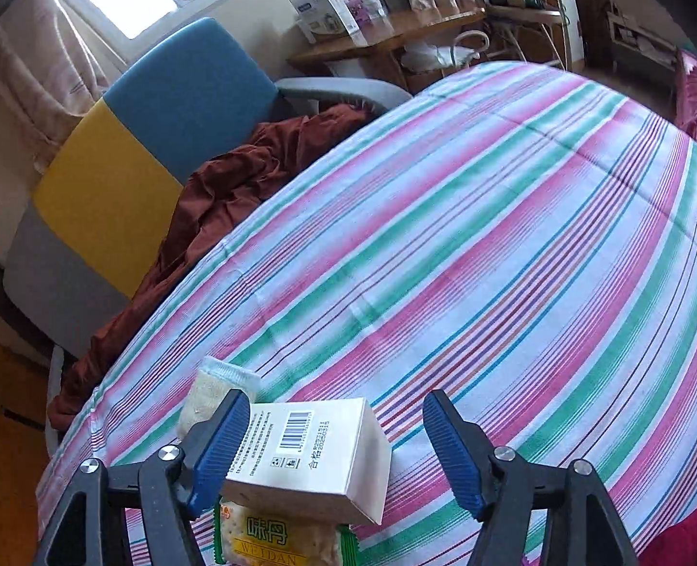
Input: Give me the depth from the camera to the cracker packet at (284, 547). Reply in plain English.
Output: 11.8 cm, roughly.
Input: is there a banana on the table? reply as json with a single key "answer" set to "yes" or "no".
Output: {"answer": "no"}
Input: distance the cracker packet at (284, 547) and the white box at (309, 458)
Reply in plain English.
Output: roughly 8.1 cm
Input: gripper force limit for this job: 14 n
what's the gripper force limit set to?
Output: 14 n
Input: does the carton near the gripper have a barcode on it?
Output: yes, there's a barcode printed on it.
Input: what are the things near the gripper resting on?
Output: they're on a table covered with a striped cloth.
